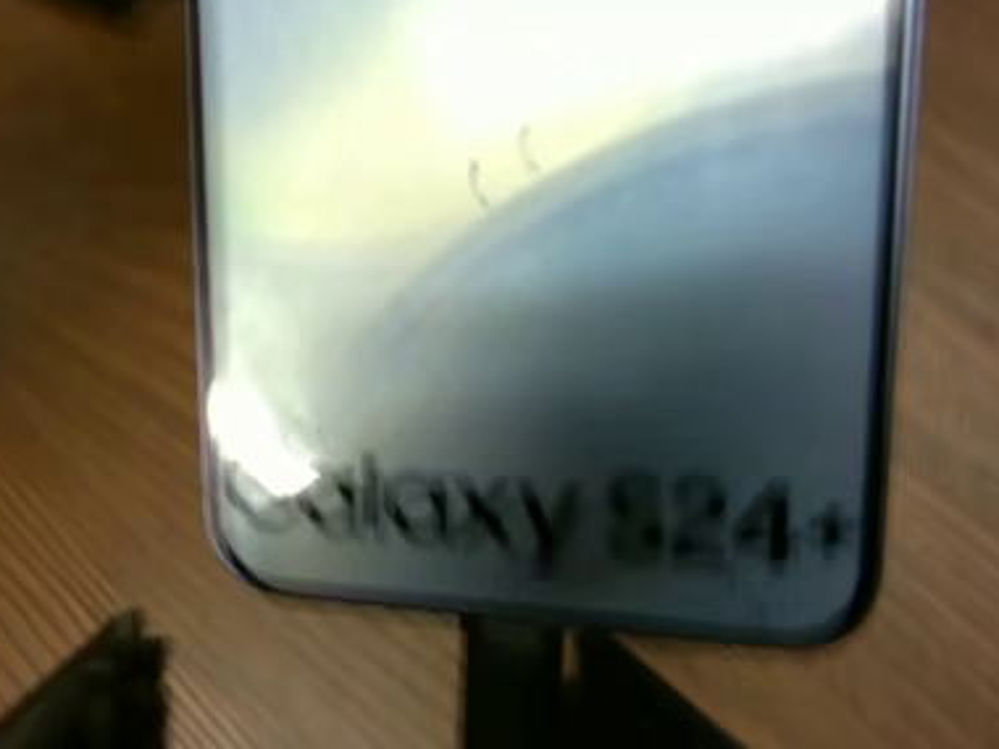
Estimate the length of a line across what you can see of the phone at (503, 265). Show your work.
Physical span ≈ 7.4 cm
Edge pixels: (198, 265), (897, 265)
Span in pixels = 897 − 198 = 699 px
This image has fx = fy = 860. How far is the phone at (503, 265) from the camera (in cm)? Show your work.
Depth = focal length × physical span ÷ span in pixels = 860 × 7.4 ÷ 699 = 9.1 cm
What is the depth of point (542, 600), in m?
0.095
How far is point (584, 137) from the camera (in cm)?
8.8
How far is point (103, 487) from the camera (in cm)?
31.6
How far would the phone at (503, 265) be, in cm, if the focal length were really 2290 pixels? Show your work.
Depth = focal length × physical span ÷ span in pixels = 2290 × 7.4 ÷ 699 = 24.2 cm
